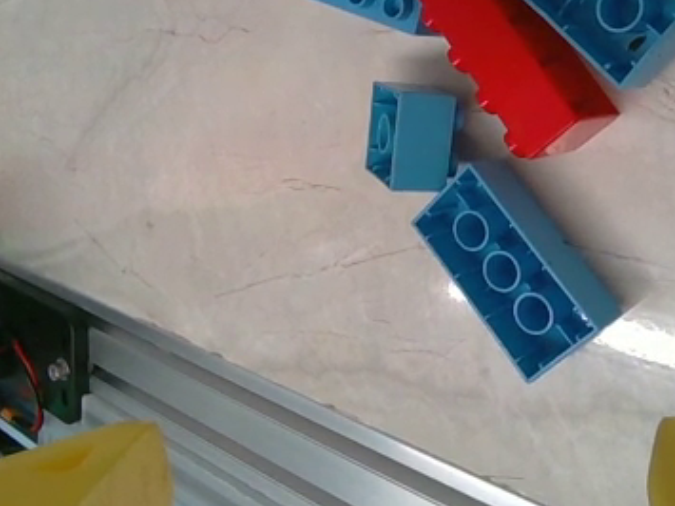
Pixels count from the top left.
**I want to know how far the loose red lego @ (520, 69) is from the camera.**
approximately 0.202 m

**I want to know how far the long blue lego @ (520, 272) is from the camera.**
approximately 0.224 m

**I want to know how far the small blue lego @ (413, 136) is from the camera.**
approximately 0.232 m

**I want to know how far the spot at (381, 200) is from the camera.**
approximately 0.284 m

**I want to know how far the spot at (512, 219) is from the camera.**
approximately 0.221 m

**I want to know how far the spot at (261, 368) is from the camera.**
approximately 0.349 m

